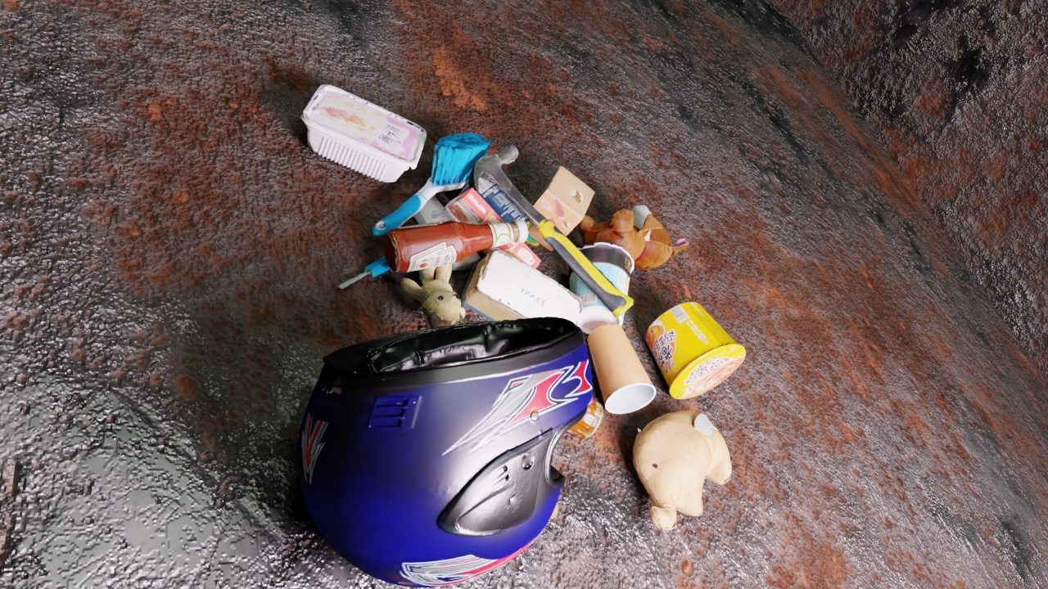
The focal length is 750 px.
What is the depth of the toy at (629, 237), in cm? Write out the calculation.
Opposite edges: (586, 215), (673, 255)
Actual span ~ 16.6 cm
Span in the image = sqrt((673 - 586)**2 + (255 - 215)**2) = 96 px
Depth = focal length * actual span / span in the image = 750 * 16.6 / 96 = 129.7 cm
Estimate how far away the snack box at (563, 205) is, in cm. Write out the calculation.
Opposite edges: (579, 178), (548, 219)
Actual span ~ 8.7 cm
Span in the image = sqrt((579 - 548)**2 + (219 - 178)**2) = 51 px
Depth = focal length * actual span / span in the image = 750 * 8.7 / 51 = 127.9 cm
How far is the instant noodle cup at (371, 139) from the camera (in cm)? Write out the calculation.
Opposite edges: (303, 110), (418, 162)
Actual span ~ 18.7 cm
Span in the image = sqrt((418 - 303)**2 + (162 - 110)**2) = 126 px
Depth = focal length * actual span / span in the image = 750 * 18.7 / 126 = 111.3 cm
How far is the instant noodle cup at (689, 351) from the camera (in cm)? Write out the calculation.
Opposite edges: (663, 312), (718, 385)
Actual span ~ 14.8 cm
Span in the image = sqrt((718 - 663)**2 + (385 - 312)**2) = 91 px
Depth = focal length * actual span / span in the image = 750 * 14.8 / 91 = 122.0 cm
